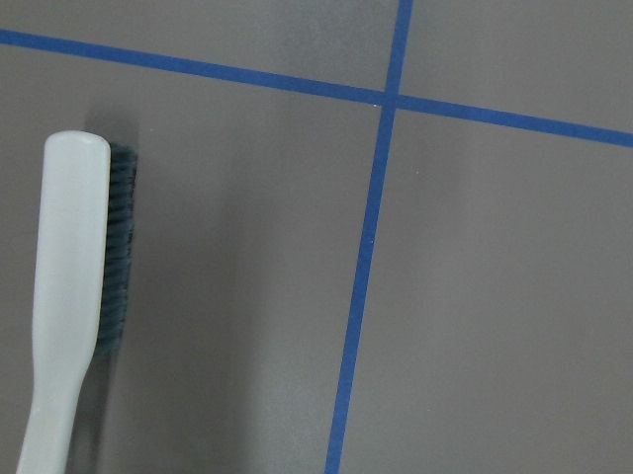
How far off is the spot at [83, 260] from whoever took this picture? 26.9 cm
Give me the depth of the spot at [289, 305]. 32.4 cm
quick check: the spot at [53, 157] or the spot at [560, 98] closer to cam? The spot at [53, 157]
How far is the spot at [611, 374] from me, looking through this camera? 33.2 cm
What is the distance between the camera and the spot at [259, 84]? 32.1 cm
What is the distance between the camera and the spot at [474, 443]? 32.9 cm
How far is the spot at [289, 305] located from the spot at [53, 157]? 17.5 cm
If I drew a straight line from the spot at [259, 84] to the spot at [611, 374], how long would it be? 32.9 cm
